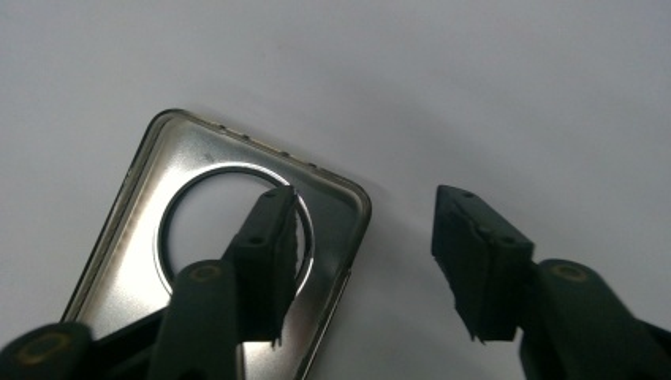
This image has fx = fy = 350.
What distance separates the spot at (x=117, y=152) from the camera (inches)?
5.0
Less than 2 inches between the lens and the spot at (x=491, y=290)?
no
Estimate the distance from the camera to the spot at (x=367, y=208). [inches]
5.0
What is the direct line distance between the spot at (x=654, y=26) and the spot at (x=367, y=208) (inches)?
5.3
